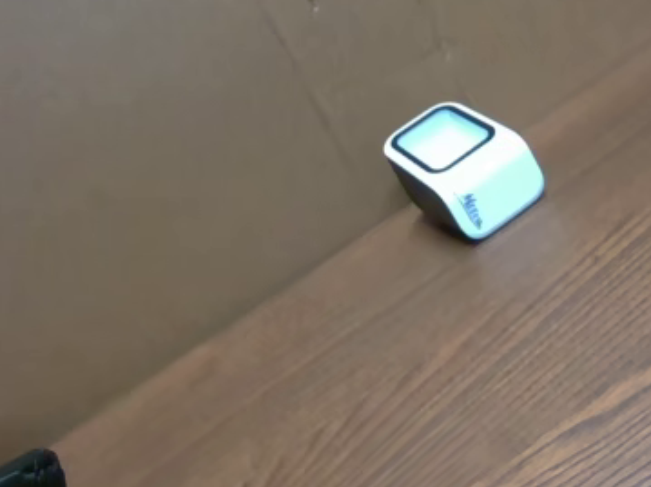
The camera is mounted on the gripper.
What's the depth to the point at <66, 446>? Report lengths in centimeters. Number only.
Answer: 59.7
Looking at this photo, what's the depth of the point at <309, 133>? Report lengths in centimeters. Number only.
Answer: 60.5
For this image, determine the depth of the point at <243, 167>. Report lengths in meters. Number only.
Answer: 0.600
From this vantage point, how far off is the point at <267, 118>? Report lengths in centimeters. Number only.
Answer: 59.2
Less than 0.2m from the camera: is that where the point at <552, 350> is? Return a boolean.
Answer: false
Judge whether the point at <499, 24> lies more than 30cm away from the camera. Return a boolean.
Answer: true
